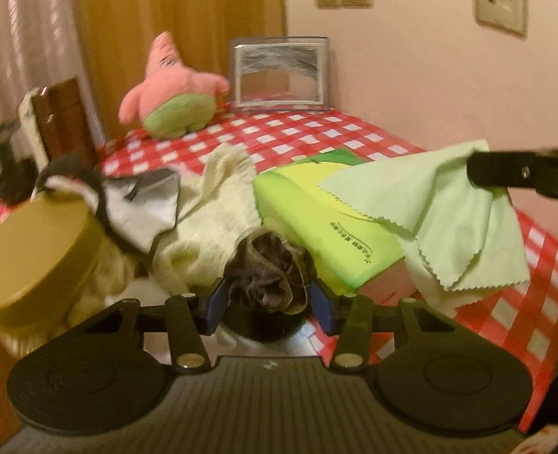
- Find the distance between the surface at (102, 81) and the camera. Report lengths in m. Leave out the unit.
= 0.443
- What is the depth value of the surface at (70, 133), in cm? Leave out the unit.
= 36.3
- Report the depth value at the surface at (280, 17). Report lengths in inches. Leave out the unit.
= 22.3
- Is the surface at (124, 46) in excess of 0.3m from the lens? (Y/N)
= Y.
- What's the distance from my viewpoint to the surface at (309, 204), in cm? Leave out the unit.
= 17.1
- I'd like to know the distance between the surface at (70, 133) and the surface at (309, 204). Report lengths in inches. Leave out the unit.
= 18.5
